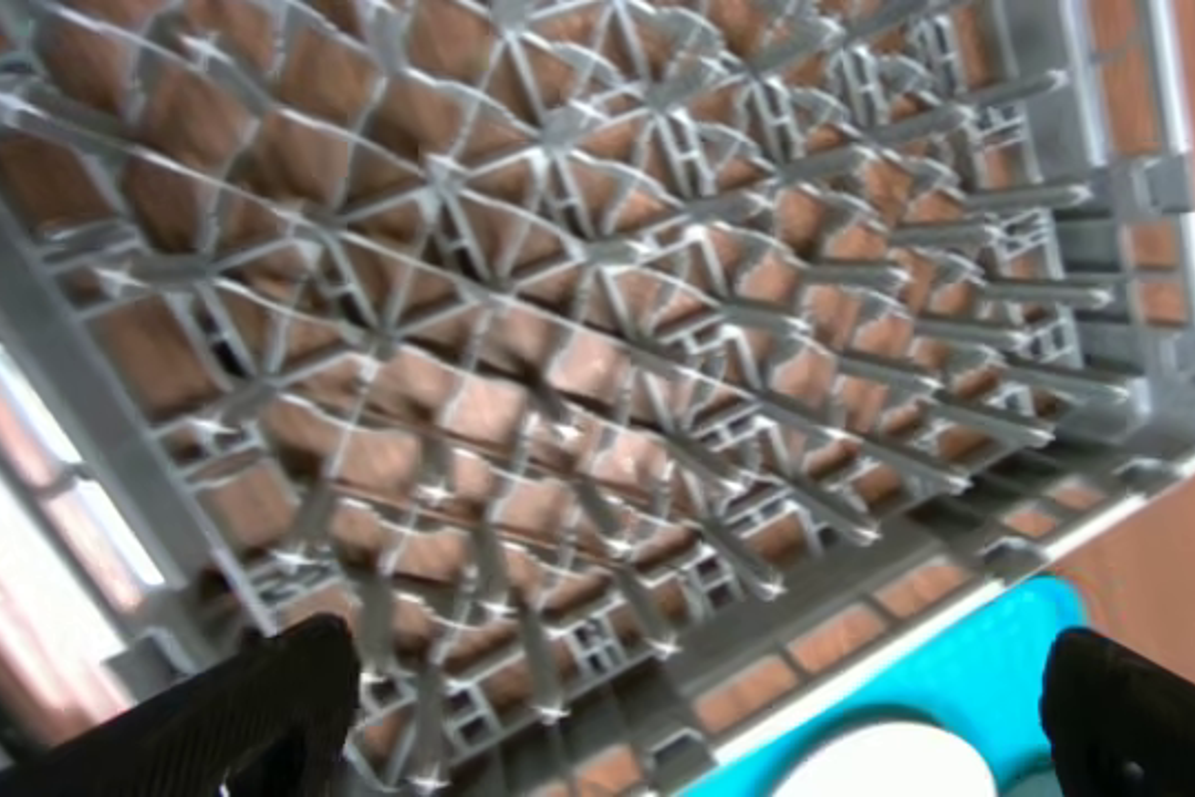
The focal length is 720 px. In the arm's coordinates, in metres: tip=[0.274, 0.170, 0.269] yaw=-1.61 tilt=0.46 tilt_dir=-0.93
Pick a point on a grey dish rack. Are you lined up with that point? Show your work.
Grey dish rack: at (698, 120)
Spot straight below the gripper: (499, 376)
Error right in the image ≈ 0.096 m
Error up in the image ≈ 0.123 m
Image right, in the arm's axes = (cos(yaw), sin(yaw)) = (cos(-1.61), sin(-1.61)) = (-0.039, -0.999)
Image up, in the arm's axes = (-sin(yaw), cos(yaw)) = (0.999, -0.039)
Move = error right × image right + error up × image up = 0.096 × (-0.039, -0.999) + 0.123 × (0.999, -0.039) = (0.119, -0.101) m
New position = tip + move = (0.274, 0.170) + (0.119, -0.101) = (0.393, 0.069) m
Distance to move = √(0.119² + (-0.101)²) = 0.156 m
Lined up (within 0.02 m)? 0.156 ≥ 0.02, so no
